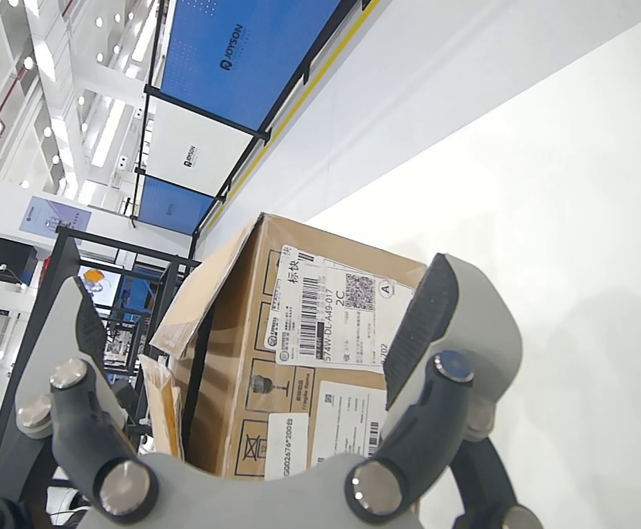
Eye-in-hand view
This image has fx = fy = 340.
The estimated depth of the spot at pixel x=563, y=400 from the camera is 0.212 m.
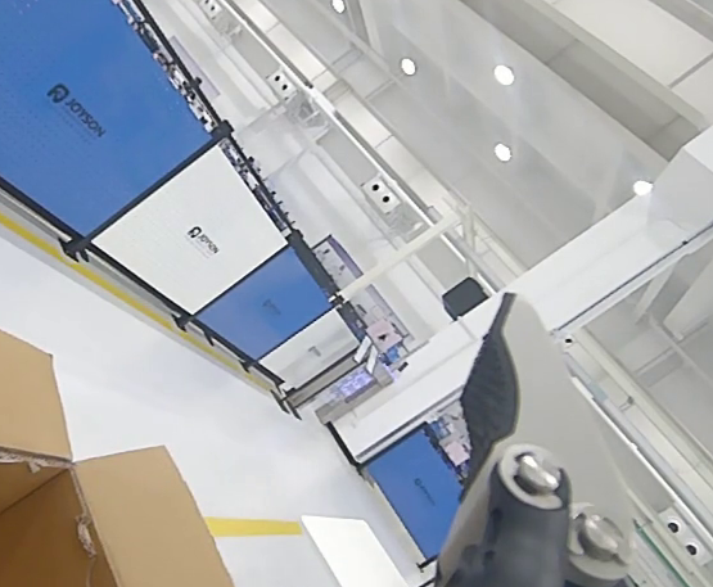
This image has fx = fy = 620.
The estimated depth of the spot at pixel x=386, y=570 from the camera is 2.227 m.
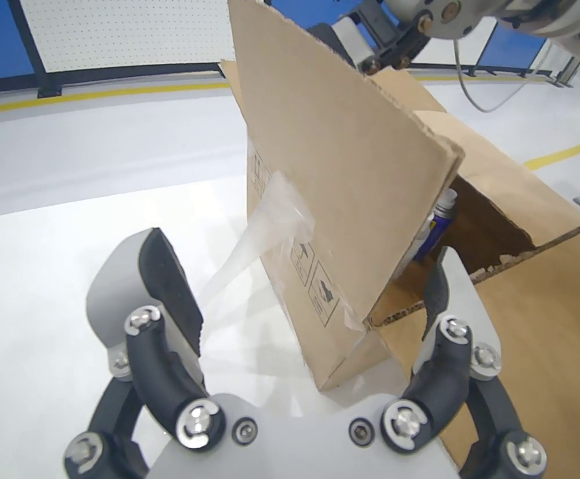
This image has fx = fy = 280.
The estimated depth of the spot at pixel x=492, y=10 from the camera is 0.133 m.
